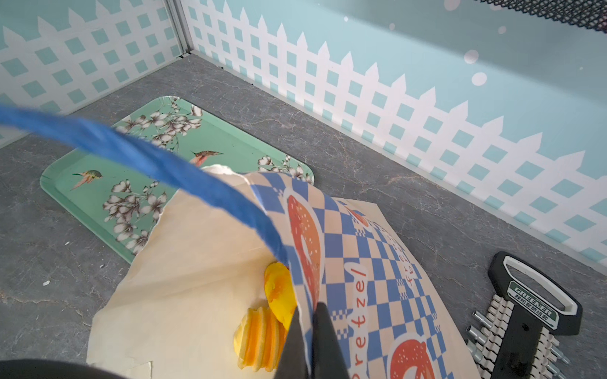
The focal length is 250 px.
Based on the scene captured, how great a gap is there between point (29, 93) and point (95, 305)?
537 millimetres

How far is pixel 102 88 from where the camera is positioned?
2.282ft

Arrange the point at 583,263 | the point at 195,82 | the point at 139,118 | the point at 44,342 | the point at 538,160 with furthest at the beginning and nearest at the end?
the point at 195,82
the point at 139,118
the point at 583,263
the point at 538,160
the point at 44,342

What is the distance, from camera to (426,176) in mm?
540

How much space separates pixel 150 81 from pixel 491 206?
0.885m

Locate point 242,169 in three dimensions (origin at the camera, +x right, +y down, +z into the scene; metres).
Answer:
(-0.125, -0.040, 0.512)

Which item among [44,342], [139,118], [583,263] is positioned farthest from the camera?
[139,118]

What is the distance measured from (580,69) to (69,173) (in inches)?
33.84

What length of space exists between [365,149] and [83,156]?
0.594 meters

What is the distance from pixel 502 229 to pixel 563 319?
0.481ft

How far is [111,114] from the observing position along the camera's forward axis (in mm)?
597

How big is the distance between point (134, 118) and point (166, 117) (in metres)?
0.066

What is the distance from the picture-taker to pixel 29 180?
0.488 m

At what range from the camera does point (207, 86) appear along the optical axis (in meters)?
0.669

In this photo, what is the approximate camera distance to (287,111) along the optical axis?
621 millimetres

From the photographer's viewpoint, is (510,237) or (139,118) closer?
(510,237)

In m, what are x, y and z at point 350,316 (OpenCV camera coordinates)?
(0.020, 0.050, 0.104)

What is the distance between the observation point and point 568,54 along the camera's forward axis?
0.311 meters

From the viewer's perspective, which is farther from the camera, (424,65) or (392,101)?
(392,101)

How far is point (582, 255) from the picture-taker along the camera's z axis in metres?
0.458

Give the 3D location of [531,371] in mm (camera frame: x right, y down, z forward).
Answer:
(311, 232, 331)

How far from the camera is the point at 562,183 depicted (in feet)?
1.330

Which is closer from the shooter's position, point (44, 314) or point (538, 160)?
point (44, 314)
